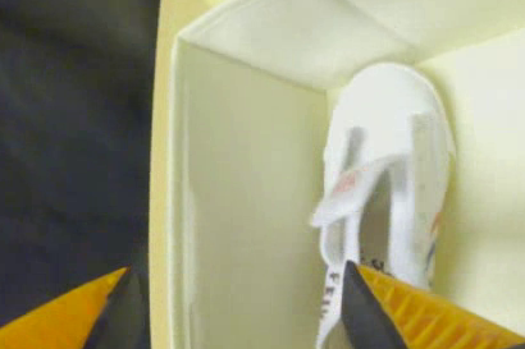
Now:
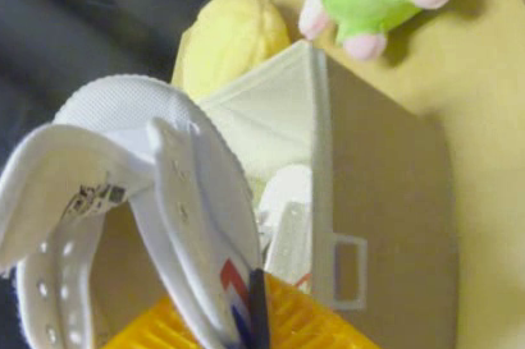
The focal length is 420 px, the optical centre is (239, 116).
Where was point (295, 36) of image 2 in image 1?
out of view
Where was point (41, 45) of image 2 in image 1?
out of view
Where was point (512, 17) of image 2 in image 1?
out of view
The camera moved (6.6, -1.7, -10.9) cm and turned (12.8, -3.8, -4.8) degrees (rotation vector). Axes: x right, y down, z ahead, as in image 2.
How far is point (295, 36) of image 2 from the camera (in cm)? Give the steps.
Same point in image 1: out of view, so can't triangulate
Estimated depth: about 52.3 cm
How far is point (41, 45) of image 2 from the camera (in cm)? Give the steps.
Same point in image 1: out of view, so can't triangulate
Estimated depth: about 79.8 cm
